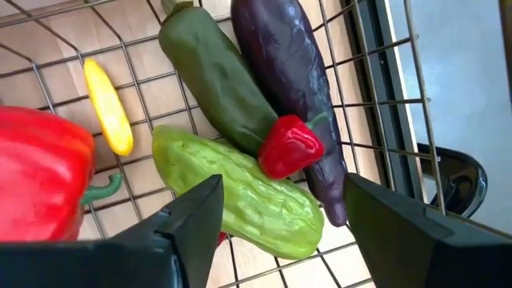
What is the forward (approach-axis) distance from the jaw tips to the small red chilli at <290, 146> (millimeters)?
The small red chilli at <290, 146> is 34 mm ahead.
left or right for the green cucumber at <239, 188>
That's left.
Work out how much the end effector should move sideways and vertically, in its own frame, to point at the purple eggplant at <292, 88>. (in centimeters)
To center the purple eggplant at <292, 88> on the tool axis, the gripper moves 1.2 cm to the right and 3.3 cm up.
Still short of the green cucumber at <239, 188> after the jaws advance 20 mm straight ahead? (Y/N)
Y
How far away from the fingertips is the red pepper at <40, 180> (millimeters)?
108 mm from the fingertips.
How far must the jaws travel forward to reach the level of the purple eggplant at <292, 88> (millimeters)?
60 mm from the fingertips.
